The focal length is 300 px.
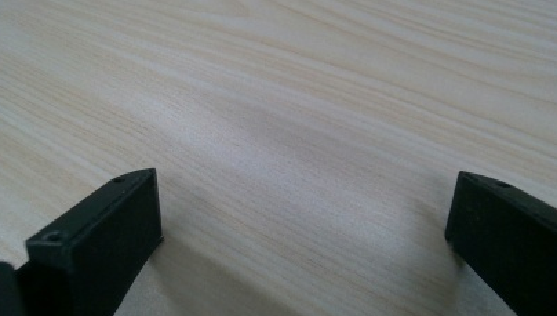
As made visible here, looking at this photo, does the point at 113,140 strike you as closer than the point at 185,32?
Yes

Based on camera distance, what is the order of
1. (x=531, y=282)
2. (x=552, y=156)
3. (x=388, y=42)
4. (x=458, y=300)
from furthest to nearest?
(x=388, y=42), (x=552, y=156), (x=458, y=300), (x=531, y=282)

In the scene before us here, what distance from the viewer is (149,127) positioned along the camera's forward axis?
150mm

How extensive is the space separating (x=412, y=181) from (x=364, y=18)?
0.10 meters

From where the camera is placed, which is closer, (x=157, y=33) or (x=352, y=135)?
(x=352, y=135)

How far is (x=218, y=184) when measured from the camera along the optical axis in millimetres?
136

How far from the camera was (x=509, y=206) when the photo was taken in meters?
0.07

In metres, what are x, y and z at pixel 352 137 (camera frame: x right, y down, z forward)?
(0.035, -0.010, 0.145)

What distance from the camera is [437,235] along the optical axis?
4.93 inches

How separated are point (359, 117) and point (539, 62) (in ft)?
0.34

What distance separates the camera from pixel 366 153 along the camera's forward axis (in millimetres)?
141

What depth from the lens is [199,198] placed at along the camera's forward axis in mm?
134

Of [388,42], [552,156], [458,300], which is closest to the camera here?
[458,300]

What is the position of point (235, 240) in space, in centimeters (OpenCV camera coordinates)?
(-1.8, 3.5, 12.6)

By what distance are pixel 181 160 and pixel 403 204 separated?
10.3 cm

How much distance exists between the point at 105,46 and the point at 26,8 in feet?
0.23

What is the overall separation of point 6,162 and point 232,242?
12.1cm

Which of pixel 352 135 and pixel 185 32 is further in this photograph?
pixel 185 32

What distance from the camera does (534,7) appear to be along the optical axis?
0.18 m

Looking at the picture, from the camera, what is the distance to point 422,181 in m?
0.14

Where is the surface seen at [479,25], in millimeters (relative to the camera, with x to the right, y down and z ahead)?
(116, -77, 174)

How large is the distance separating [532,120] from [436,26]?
2.82 inches

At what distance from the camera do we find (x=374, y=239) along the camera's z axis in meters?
0.12
